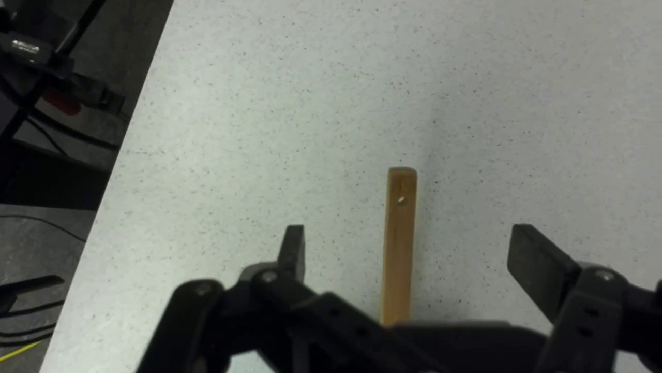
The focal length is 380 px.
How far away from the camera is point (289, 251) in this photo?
5.17 inches

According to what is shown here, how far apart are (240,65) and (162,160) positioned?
102mm

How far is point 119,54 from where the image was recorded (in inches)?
43.59

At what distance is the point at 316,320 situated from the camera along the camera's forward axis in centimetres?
8.8

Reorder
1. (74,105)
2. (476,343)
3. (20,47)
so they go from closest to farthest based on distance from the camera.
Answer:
(476,343), (20,47), (74,105)

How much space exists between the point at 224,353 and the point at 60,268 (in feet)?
3.770

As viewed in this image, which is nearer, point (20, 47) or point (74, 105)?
point (20, 47)

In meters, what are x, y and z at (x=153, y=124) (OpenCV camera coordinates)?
(-0.144, -0.051, 0.306)

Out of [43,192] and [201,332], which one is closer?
[201,332]

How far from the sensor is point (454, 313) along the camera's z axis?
1.080ft

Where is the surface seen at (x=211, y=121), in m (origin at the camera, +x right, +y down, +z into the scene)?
(-0.100, -0.054, 0.313)

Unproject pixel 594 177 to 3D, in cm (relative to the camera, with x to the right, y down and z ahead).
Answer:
(25.4, -0.9, 36.8)

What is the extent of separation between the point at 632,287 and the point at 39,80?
16.47 inches

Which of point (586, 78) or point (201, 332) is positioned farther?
point (586, 78)

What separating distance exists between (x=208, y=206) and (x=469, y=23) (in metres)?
0.294

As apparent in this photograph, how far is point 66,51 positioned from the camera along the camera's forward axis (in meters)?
0.335

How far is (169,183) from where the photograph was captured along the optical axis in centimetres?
30.3

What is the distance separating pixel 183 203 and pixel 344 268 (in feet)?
0.463

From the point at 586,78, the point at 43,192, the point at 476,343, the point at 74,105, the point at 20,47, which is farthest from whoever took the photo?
the point at 43,192

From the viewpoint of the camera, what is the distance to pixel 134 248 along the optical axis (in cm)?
29.4

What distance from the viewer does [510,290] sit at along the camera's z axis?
0.339m

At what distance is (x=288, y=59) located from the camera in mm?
329

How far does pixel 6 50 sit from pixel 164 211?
0.576 ft
